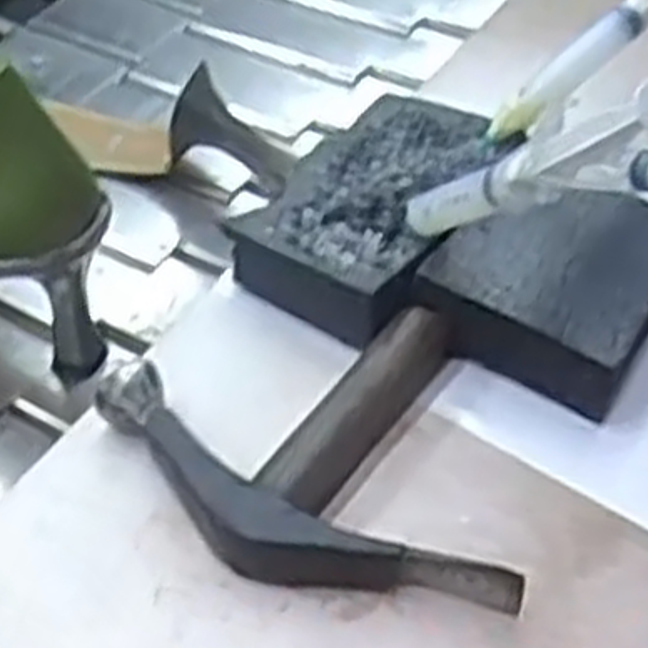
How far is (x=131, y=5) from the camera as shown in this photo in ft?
2.749

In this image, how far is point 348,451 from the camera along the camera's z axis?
1.571 ft

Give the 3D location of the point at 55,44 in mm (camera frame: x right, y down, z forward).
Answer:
(-171, -179, 821)

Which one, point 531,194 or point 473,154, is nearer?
point 531,194

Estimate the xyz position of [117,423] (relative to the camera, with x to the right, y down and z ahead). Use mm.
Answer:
(-79, 38, 494)

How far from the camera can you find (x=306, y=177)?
1.863 ft

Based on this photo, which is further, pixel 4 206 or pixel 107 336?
pixel 107 336

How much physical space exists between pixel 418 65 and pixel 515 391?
13.39 inches

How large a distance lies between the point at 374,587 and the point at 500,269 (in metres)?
0.144

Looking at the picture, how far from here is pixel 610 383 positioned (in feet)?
1.627

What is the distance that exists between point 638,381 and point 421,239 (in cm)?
10.2

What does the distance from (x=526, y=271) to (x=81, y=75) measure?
15.23 inches

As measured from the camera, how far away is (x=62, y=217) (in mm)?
543

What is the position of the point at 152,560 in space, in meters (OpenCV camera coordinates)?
(-0.062, 0.085, 0.464)

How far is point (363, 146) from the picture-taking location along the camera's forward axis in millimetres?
591

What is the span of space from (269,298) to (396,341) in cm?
6.6

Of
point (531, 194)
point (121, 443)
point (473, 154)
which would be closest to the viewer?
point (531, 194)

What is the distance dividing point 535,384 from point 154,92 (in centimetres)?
36.1

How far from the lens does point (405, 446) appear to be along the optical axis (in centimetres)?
50.7

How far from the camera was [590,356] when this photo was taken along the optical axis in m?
0.493

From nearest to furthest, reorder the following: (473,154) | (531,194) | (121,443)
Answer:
(531,194)
(121,443)
(473,154)

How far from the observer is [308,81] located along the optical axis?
2.610 ft
